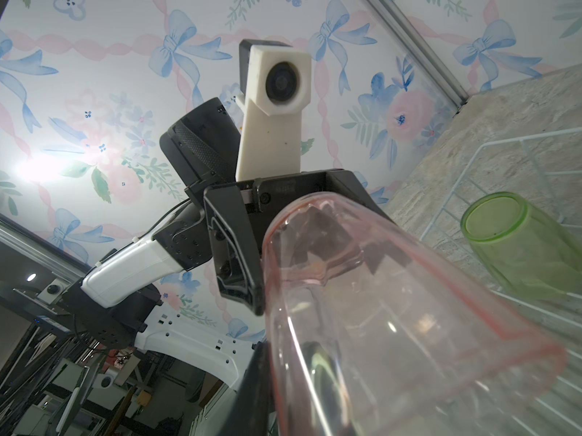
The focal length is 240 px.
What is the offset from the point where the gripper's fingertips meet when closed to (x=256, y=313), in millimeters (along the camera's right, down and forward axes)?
(-12, -15, 3)

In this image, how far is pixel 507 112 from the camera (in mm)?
494

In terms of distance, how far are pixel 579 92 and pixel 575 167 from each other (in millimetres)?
156

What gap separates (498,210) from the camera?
261mm

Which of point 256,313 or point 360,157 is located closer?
point 256,313

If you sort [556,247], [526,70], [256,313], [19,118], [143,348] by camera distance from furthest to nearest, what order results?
1. [19,118]
2. [526,70]
3. [143,348]
4. [556,247]
5. [256,313]

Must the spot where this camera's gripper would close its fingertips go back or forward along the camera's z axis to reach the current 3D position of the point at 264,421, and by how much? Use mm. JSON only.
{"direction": "back", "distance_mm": 35}

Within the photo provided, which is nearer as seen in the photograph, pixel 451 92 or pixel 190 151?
pixel 190 151

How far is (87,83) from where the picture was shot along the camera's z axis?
22.26 inches

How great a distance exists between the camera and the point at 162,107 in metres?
0.599

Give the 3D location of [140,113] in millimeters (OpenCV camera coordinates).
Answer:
(-368, -239, 596)

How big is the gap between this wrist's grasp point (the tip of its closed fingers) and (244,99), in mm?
138

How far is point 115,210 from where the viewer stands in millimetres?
649

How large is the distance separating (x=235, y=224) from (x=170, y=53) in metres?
0.641

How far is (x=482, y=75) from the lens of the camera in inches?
23.43

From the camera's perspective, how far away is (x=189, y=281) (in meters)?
0.725

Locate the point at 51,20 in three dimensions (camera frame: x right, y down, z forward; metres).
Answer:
(-0.520, -0.405, 0.528)

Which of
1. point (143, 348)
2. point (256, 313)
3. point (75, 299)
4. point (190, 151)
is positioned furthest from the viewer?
point (143, 348)

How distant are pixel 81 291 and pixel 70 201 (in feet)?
1.353

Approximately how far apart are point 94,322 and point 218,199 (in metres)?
0.383

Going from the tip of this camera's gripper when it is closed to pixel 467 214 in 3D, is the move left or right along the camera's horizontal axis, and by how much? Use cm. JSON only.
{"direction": "right", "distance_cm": 20.9}

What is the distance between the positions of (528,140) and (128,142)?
833 millimetres

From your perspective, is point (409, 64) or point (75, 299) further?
point (409, 64)

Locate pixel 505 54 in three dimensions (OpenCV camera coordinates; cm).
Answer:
(45.2, -32.3, 51.9)

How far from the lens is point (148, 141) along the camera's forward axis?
24.15 inches

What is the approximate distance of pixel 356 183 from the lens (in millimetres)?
167

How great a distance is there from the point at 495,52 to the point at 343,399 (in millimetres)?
741
